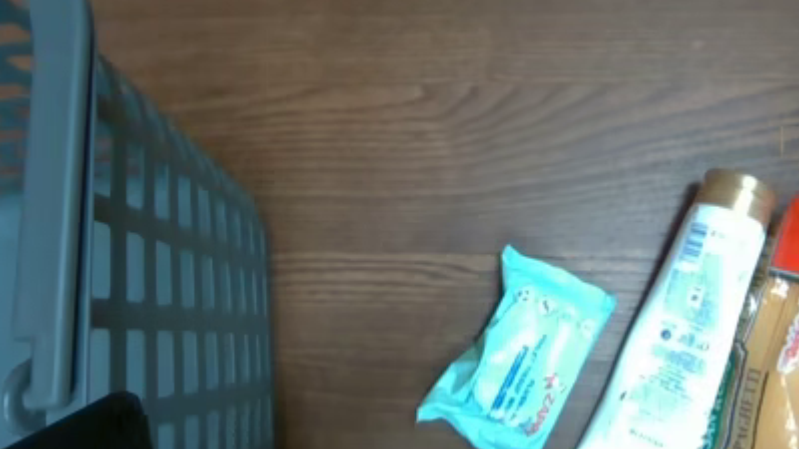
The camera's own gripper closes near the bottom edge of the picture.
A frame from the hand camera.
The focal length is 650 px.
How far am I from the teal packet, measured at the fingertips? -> roughly 31.6 cm
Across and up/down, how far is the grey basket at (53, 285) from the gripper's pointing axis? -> It's 11.2 cm left and 2.3 cm down.
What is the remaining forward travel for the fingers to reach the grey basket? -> Around 7.1 cm to go.
